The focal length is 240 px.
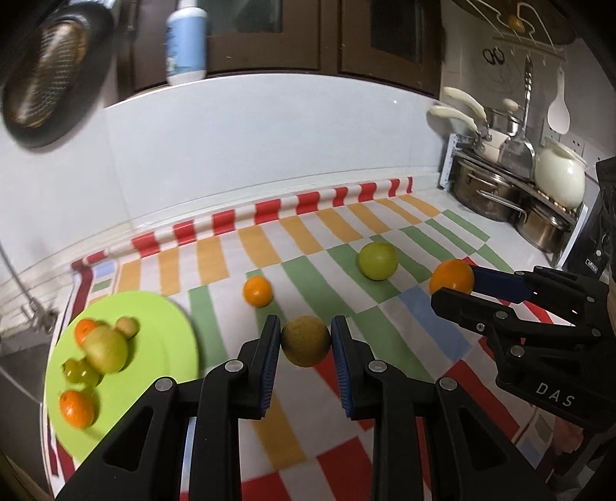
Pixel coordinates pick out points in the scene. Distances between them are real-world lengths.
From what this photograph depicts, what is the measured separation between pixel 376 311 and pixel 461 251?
0.220m

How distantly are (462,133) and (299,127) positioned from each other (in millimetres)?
532

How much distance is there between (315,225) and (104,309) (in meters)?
0.347

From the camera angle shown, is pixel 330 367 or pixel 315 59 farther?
pixel 315 59

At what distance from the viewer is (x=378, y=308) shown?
0.256 meters

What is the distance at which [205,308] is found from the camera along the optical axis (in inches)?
9.90

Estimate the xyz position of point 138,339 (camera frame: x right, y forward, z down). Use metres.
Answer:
(-0.185, 0.204, 0.086)

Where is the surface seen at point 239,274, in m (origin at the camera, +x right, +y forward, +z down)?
(-0.086, 0.298, 0.016)

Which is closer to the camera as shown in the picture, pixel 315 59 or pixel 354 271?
pixel 354 271

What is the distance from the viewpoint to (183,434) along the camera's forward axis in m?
0.055

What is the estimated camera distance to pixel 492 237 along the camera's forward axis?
1.289ft

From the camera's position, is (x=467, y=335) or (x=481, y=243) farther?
(x=481, y=243)

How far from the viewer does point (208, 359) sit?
20.3 centimetres

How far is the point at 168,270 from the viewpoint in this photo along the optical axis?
0.987 feet

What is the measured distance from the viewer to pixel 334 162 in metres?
0.415

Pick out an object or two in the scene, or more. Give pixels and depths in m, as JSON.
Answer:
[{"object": "fruit-filled green plate", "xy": [162, 327], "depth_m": 0.213}, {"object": "small orange", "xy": [258, 291], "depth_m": 0.244}, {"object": "green apple", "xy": [378, 260], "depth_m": 0.269}, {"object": "striped cloth", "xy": [385, 308], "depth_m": 0.256}, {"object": "brown fruit", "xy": [305, 340], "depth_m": 0.114}]

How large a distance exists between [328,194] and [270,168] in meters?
0.116

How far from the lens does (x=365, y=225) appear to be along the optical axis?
39.5cm
